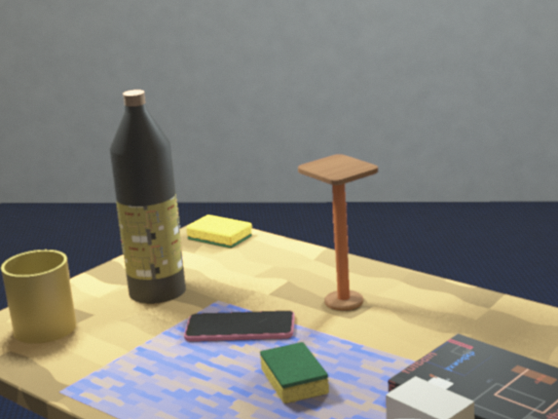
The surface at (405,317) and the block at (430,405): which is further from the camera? The surface at (405,317).
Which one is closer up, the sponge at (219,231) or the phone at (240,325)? The phone.
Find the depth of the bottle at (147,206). Roughly 1.40 m.
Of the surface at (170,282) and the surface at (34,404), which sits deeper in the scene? The surface at (170,282).
